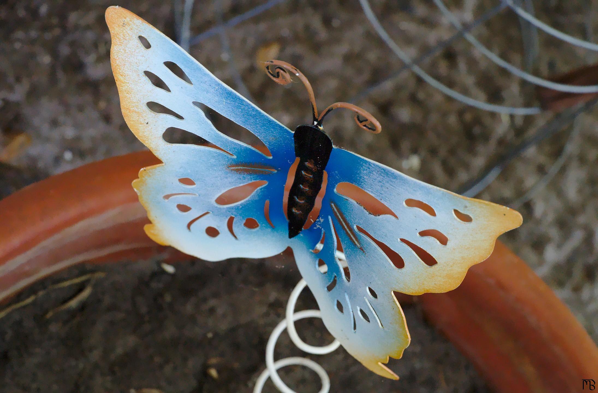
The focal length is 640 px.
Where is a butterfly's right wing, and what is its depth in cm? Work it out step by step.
Position in the image: (211, 172)
Edges: (115, 6), (260, 256)
Size in the image = sqrt((260 - 115)^2 + (256 - 6)^2) = 289 px
Physical size: about 8.6 cm
Distance = focal length * physical size / size in the image = 640 * 8.6 / 289 = 19.0 cm
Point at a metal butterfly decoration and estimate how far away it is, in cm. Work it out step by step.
Position in the image: (294, 195)
Edges: (112, 66), (446, 291)
Size in the image = sqrt((446 - 112)^2 + (291 - 66)^2) = 403 px
Physical size: about 11.6 cm
Distance = focal length * physical size / size in the image = 640 * 11.6 / 403 = 18.4 cm
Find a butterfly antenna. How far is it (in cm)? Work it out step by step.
Position in the image: (285, 78)
Edges: (269, 60), (318, 123)
Size in the image = sqrt((318 - 269)^2 + (123 - 60)^2) = 80 px
Physical size: about 2.2 cm
Distance = focal length * physical size / size in the image = 640 * 2.2 / 80 = 17.6 cm
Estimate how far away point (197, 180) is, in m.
0.20
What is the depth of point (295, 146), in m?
0.18
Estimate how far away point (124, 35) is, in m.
0.17
